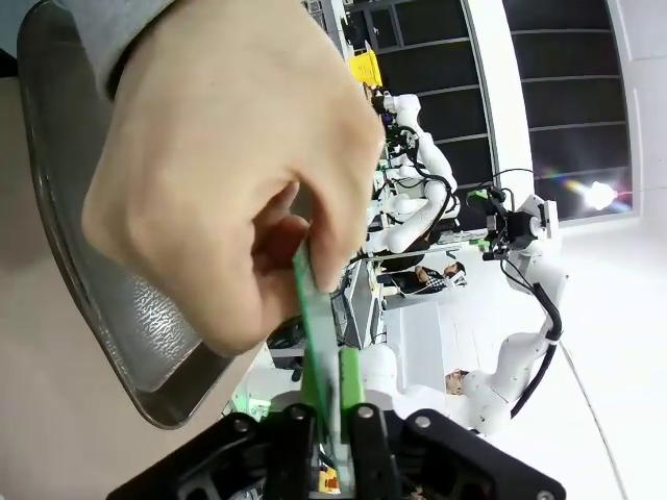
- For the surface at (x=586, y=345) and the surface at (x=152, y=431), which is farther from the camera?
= surface at (x=586, y=345)
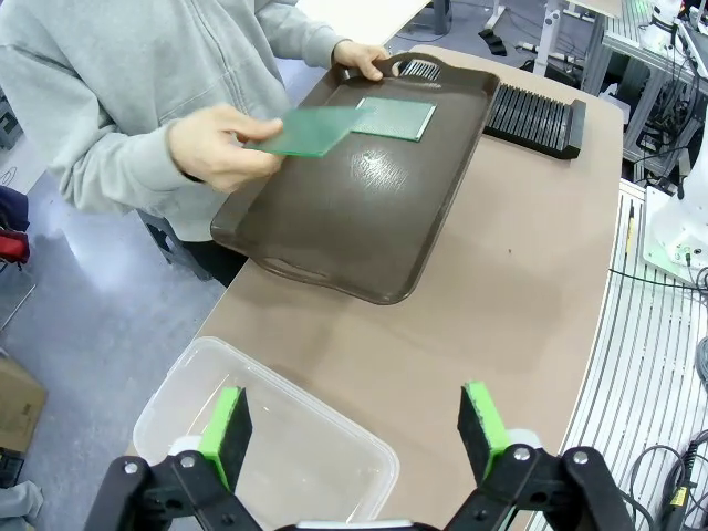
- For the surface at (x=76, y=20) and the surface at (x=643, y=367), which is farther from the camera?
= surface at (x=643, y=367)
